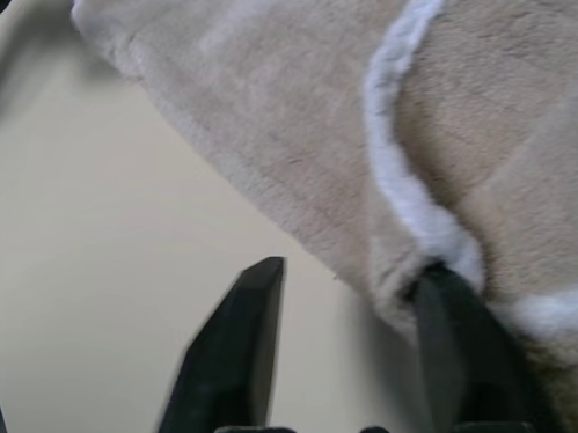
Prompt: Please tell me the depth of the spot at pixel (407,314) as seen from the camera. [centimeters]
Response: 12.5 centimeters

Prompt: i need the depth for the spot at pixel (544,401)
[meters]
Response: 0.074 meters

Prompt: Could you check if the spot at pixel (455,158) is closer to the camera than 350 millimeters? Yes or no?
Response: yes

